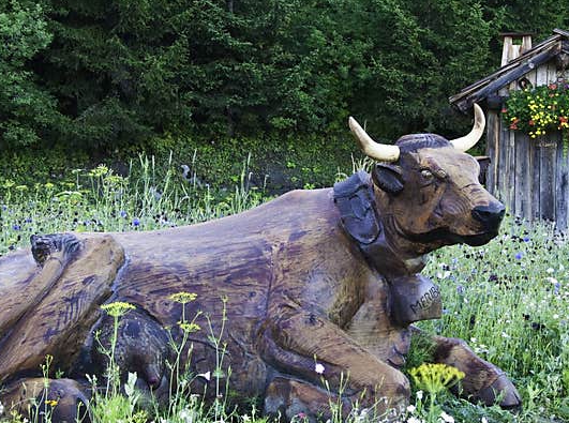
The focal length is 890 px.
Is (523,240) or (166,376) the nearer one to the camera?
(166,376)

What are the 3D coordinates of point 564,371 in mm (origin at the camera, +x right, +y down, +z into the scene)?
(1676, 957, 5281)

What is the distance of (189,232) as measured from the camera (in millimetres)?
4538

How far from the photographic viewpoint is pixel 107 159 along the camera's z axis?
2066cm

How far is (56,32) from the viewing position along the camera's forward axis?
66.2 feet

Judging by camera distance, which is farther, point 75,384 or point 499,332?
point 499,332

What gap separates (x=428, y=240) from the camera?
4153 millimetres

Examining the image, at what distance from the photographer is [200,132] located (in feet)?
73.3

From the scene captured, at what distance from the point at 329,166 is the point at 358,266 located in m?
18.6

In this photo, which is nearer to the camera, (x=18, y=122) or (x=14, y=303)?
(x=14, y=303)

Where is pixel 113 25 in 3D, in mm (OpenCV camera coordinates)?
(-3996, -4345, 20760)

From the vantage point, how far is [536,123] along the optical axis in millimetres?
13087

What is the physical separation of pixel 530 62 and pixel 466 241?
32.8ft

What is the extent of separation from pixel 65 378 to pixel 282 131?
64.1 feet

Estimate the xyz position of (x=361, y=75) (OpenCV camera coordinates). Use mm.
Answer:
(2063, -3634, 23717)

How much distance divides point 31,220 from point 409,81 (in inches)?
653

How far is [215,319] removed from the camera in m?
4.19

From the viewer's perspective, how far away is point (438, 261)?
287 inches

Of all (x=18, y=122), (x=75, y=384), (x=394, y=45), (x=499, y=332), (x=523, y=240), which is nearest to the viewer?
(x=75, y=384)

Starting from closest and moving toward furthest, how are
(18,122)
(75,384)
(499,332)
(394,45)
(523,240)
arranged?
(75,384) → (499,332) → (523,240) → (18,122) → (394,45)

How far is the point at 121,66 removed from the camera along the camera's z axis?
2021 centimetres

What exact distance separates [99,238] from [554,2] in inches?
964

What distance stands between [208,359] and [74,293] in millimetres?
698
